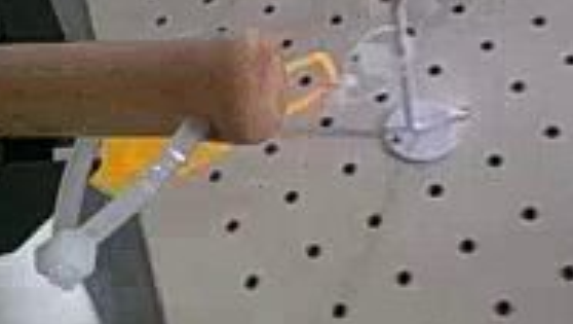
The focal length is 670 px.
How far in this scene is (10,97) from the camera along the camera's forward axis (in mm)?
114

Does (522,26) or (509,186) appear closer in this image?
(509,186)

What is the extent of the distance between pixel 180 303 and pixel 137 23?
0.577ft

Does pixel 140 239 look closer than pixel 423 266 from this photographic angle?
No

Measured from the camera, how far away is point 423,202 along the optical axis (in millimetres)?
284

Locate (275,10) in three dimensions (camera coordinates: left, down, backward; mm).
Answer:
(5, -83, -366)

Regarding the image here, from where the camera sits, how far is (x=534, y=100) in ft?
0.959

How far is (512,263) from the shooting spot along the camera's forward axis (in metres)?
0.260

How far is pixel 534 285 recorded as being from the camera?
253 millimetres

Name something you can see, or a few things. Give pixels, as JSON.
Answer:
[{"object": "handle", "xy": [87, 81]}]

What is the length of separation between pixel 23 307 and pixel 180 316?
104 millimetres

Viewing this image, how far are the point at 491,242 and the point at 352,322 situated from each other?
0.065 metres

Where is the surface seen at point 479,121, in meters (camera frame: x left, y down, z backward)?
(-0.088, -0.018, -0.295)

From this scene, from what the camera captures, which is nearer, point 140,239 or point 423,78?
point 423,78

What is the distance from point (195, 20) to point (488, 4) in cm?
16.2

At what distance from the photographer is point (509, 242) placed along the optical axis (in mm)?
264

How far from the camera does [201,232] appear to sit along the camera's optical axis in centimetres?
31.0

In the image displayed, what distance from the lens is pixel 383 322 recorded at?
264 mm
